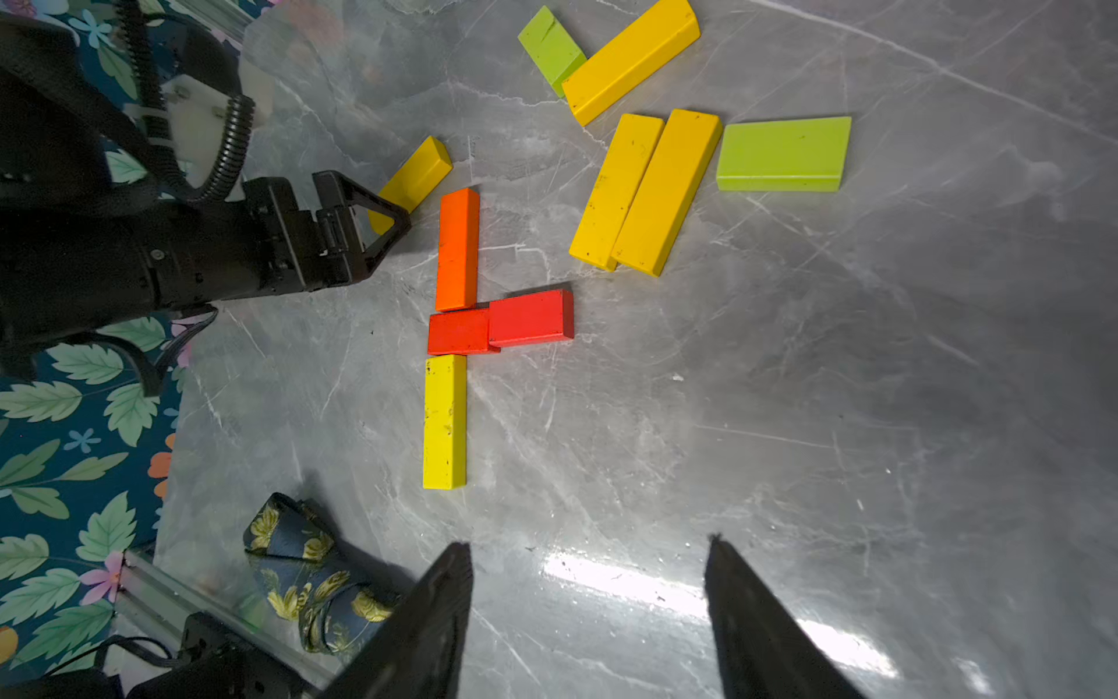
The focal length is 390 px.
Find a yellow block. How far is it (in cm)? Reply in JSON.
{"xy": [681, 158], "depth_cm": 22.7}
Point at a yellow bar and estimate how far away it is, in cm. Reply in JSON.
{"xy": [638, 129], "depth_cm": 24.2}
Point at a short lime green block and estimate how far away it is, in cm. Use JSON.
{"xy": [778, 156], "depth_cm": 20.4}
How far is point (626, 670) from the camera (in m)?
0.22
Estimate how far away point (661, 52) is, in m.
0.24
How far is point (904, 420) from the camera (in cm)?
17.7
